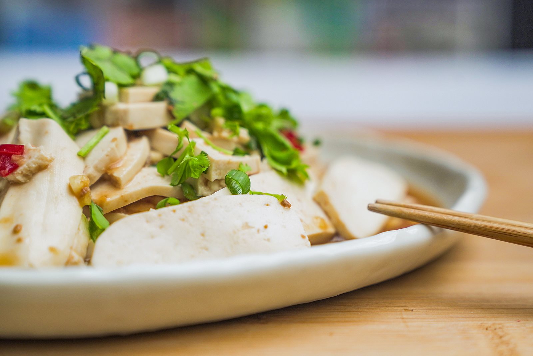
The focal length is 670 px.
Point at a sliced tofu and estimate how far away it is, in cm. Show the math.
Location: (201, 232)
Edge pixels: (95, 245), (298, 221)
Size in pixels = √((298 − 95)² + (245 − 221)²) = 204 px
True size ≈ 6.6 cm
Distance from the camera = focal length × true size / size in pixels = 670 × 6.6 / 204 = 21.7 cm
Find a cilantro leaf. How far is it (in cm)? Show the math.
Location: (113, 64)
Edge pixels: (82, 46), (136, 77)
Size in pixels = √((136 − 82)² + (77 − 46)²) = 62 px
True size ≈ 2.6 cm
Distance from the camera = focal length × true size / size in pixels = 670 × 2.6 / 62 = 28.1 cm
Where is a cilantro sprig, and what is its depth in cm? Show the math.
Location: (183, 160)
Edge pixels: (177, 185), (188, 131)
Size in pixels = √((188 − 177)² + (185 − 131)²) = 55 px
True size ≈ 1.9 cm
Distance from the camera = focal length × true size / size in pixels = 670 × 1.9 / 55 = 23.1 cm
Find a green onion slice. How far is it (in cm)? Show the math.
Location: (97, 221)
Edge pixels: (95, 241), (97, 205)
Size in pixels = √((97 − 95)² + (241 − 205)²) = 36 px
True size ≈ 1.2 cm
Distance from the camera = focal length × true size / size in pixels = 670 × 1.2 / 36 = 22.3 cm
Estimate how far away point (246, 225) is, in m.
0.22
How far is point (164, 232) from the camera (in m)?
0.21
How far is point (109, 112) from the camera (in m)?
0.26
